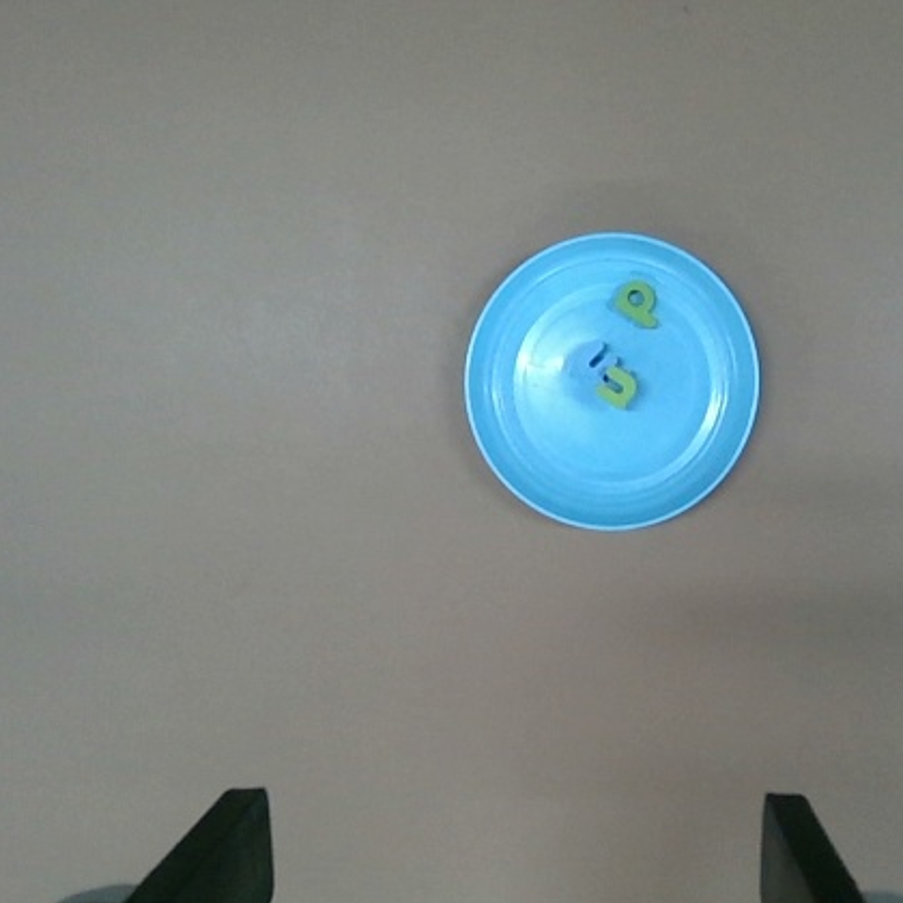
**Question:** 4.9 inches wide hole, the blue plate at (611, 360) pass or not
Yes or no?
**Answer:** No.

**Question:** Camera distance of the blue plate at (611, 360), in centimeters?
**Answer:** 57.3 centimeters.

